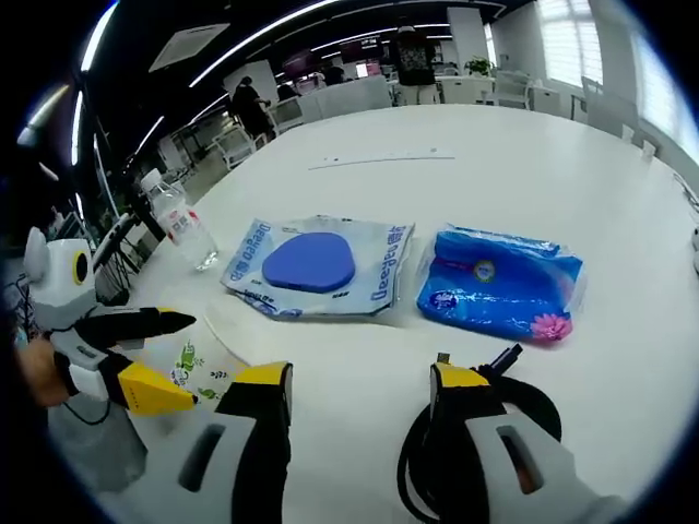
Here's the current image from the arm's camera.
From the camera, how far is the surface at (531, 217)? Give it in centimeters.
Approximately 20.8 cm
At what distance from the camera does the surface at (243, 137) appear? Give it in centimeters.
Approximately 236.9 cm
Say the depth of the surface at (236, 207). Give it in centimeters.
Approximately 42.2 cm
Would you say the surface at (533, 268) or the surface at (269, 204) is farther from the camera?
The surface at (269, 204)
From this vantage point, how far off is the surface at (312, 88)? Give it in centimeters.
Approximately 258.3 cm
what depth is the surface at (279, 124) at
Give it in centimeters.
Approximately 240.6 cm
